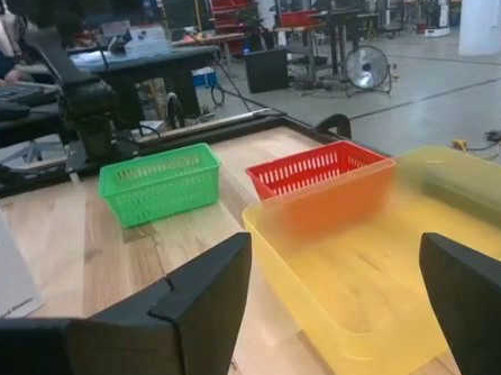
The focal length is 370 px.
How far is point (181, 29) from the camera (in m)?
4.580
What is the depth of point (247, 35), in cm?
445.9
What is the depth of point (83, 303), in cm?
34.7
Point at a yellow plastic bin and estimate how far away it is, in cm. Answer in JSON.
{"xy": [342, 272], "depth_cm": 34.9}
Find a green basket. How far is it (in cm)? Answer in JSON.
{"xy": [157, 185], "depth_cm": 46.0}
